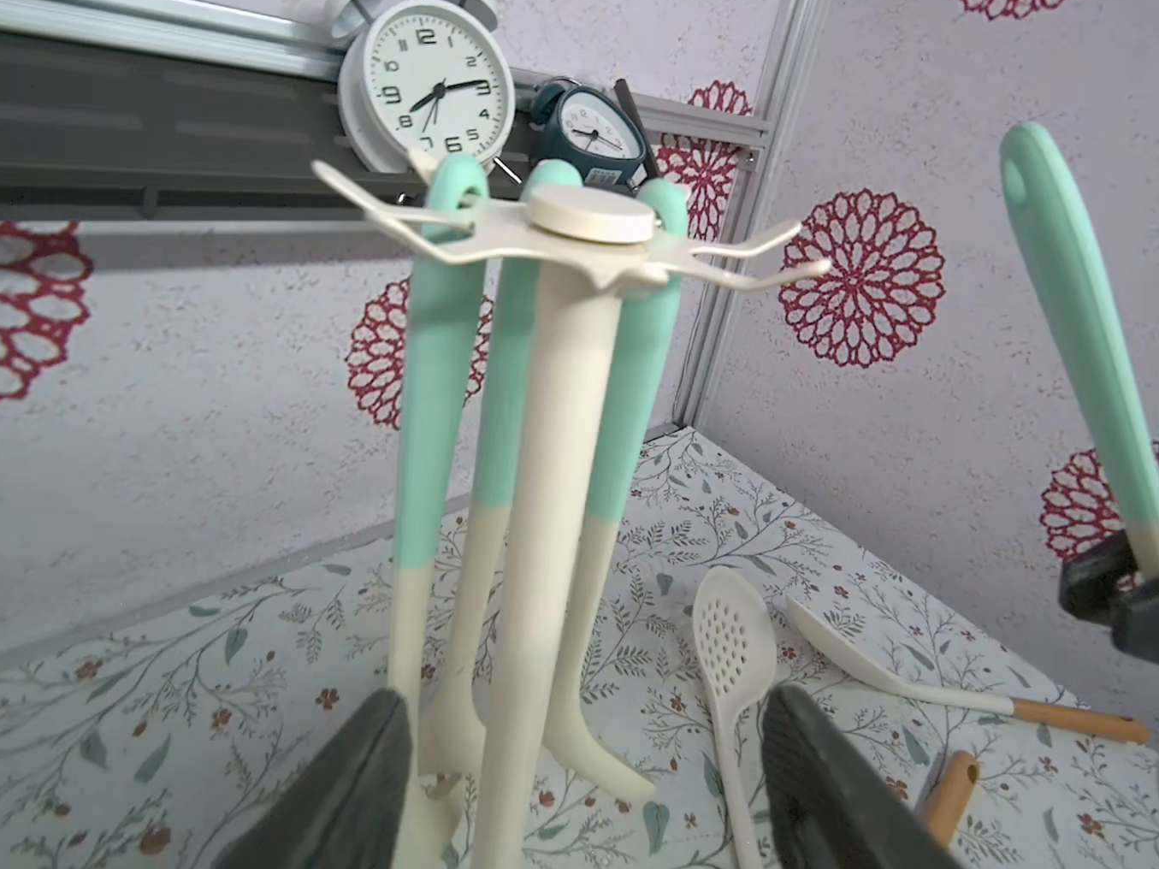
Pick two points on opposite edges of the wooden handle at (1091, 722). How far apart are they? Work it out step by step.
Actual size ≈ 13.0 cm
Edges: (1015, 707), (1149, 734)
Apparent size = sqrt((1149 - 1015)^2 + (734 - 707)^2) = 137 px
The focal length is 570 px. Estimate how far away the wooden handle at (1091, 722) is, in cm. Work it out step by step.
Depth = focal length * actual size / apparent size = 570 * 13.0 / 137 = 54.1 cm
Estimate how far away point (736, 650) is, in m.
0.524
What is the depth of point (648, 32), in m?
0.571
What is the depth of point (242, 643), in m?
0.463
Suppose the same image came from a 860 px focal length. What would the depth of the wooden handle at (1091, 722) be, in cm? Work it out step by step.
Depth = focal length * actual size / apparent size = 860 * 13.0 / 137 = 81.6 cm
